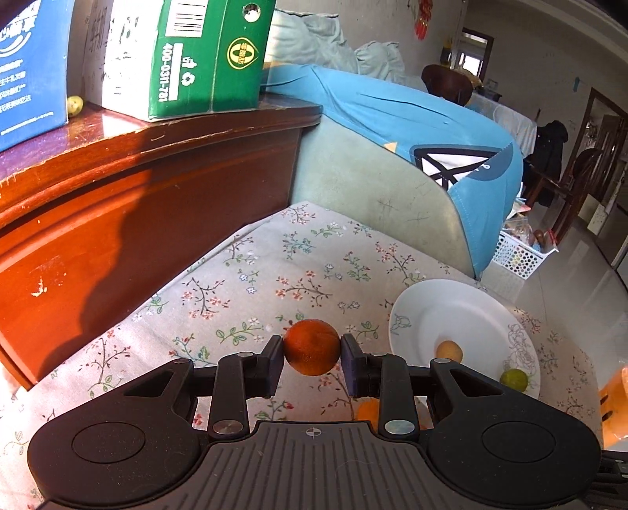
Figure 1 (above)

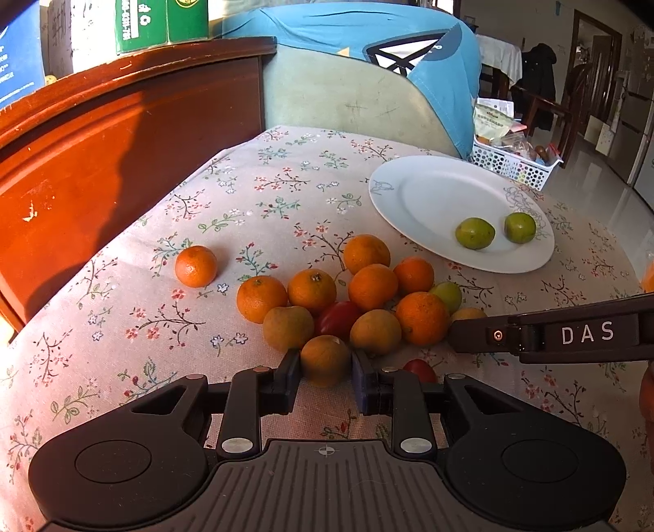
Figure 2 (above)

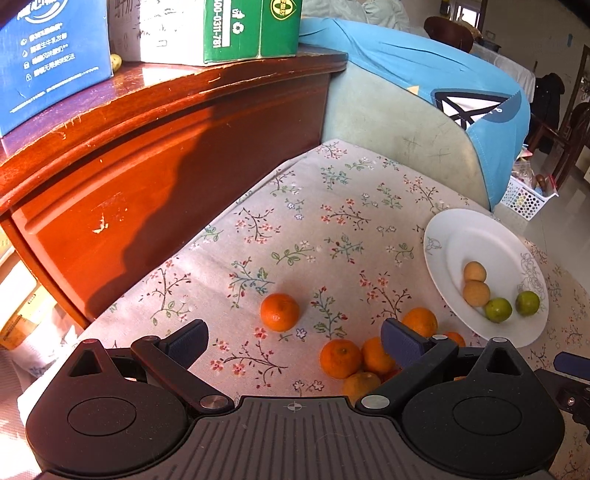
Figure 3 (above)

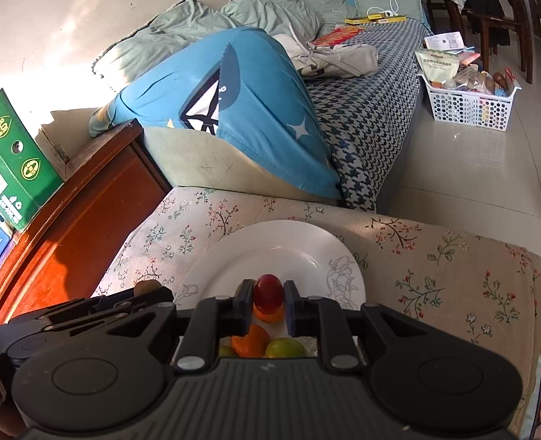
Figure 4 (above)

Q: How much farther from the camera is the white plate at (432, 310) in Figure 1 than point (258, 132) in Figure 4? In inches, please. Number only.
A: 2.1
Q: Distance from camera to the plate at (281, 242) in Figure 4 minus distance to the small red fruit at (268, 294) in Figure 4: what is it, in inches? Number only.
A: 5.8
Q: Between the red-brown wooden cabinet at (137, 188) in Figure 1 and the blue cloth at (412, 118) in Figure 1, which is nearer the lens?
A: red-brown wooden cabinet
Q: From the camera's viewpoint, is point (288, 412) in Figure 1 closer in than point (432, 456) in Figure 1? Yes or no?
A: no
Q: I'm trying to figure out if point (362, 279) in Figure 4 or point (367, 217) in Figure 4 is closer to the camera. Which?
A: point (362, 279) in Figure 4
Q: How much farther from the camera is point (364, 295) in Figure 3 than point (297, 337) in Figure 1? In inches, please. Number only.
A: 4.6
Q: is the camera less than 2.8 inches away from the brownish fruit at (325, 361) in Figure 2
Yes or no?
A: no
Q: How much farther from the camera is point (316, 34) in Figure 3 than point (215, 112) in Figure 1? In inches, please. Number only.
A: 4.9
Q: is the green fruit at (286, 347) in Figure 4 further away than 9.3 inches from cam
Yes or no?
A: no
